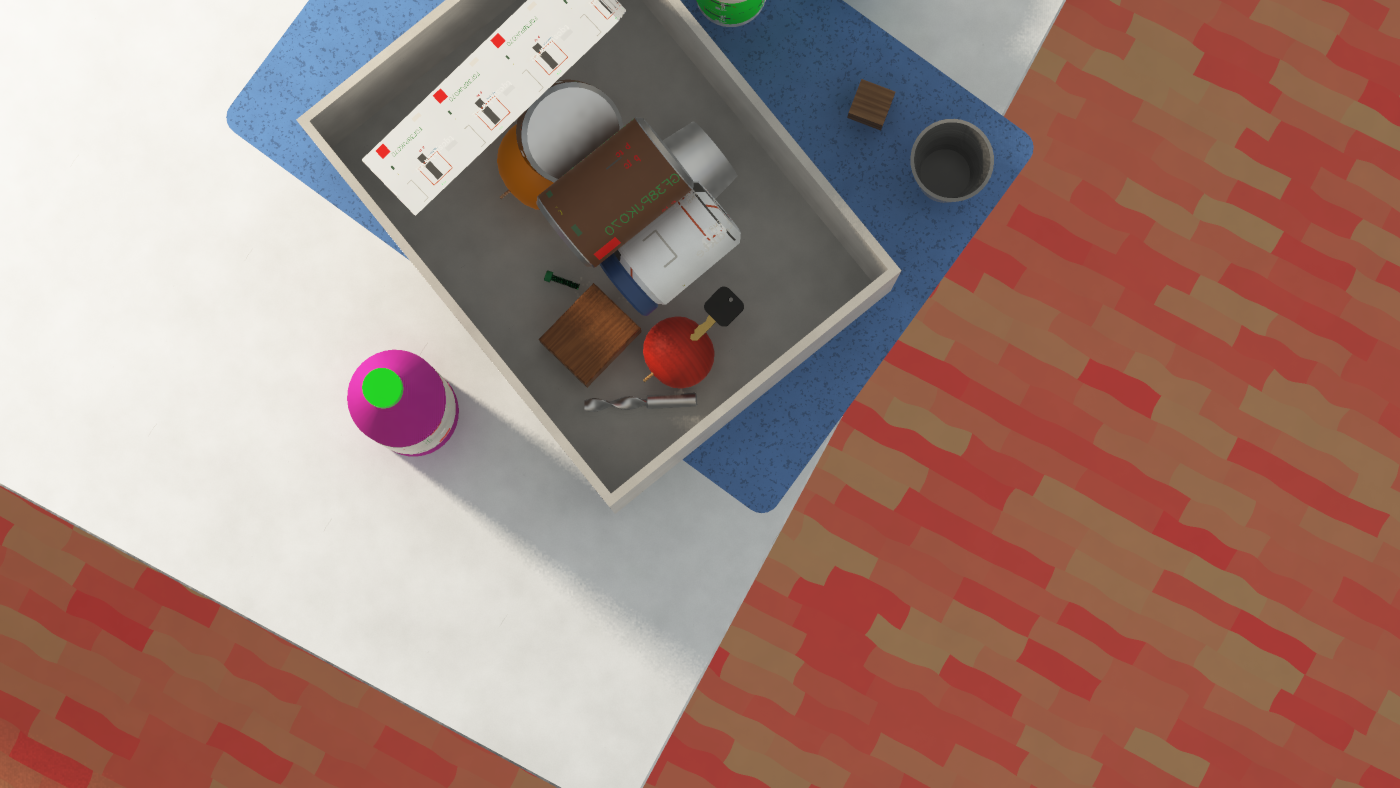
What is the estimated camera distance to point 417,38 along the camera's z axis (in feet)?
9.538

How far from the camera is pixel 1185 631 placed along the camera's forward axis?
392.8 cm

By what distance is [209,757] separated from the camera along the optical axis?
392.1 cm

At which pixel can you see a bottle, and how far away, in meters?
(402, 403), 2.788 meters

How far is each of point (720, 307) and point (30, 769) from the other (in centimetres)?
129.3

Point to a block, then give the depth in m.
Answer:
(590, 335), 3.006 m

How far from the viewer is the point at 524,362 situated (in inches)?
119.81

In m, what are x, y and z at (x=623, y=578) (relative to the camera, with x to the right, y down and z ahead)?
(-0.064, 0.155, 3.034)

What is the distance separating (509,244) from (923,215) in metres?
0.352

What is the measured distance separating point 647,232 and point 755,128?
14.9cm

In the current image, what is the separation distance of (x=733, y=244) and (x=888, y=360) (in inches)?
40.87

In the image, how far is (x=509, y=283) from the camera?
304.8 cm

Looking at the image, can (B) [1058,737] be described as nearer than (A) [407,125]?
No

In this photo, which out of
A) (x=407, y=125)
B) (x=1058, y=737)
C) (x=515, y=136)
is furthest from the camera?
(x=1058, y=737)

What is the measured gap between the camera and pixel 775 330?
304.4 cm

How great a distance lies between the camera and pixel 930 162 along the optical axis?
3.053 m

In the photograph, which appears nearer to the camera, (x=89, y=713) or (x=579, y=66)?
(x=579, y=66)

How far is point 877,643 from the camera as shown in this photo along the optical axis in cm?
392.8

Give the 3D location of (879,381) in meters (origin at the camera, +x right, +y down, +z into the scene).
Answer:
(0.197, -0.014, 3.947)
